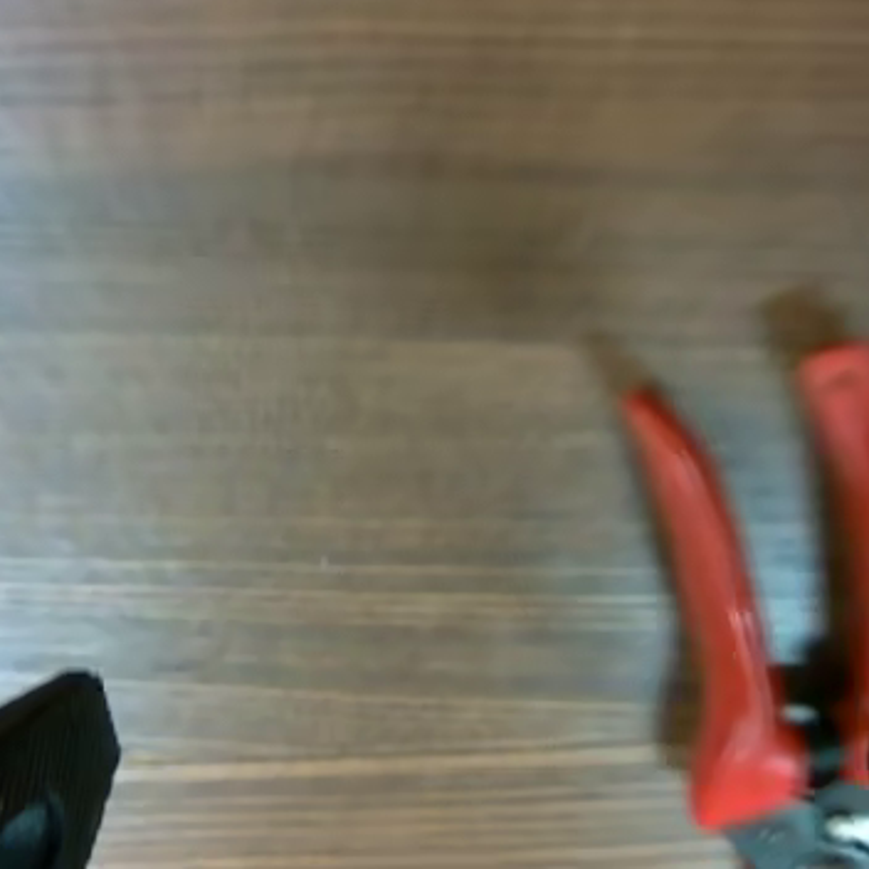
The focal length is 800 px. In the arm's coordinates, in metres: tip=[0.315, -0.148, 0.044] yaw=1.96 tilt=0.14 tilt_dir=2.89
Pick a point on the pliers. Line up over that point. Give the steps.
Pliers: at (798, 818)
Where the gripper would land: (464, 511)
Error right in the picture ≈ 0.067 m
Error up in the picture ≈ -0.064 m
Picture right, in the arm's axes = (cos(yaw), sin(yaw)) = (cos(1.96), sin(1.96)) = (-0.379, 0.925)
Picture up, in the arm's axes = (-sin(yaw), cos(yaw)) = (-0.925, -0.379)
Move = error right * picture right + error up * picture up = 0.067 * (-0.379, 0.925) + (-0.064) * (-0.925, -0.379) = (0.034, 0.086) m
Goal = tip + move = (0.315, -0.148) + (0.034, 0.086) = (0.349, -0.062) m
Length of the move = sqrt(0.034^2 + 0.086^2) = 0.092 m
Already lined up (within 0.02 m)? 0.092 >= 0.02, so no
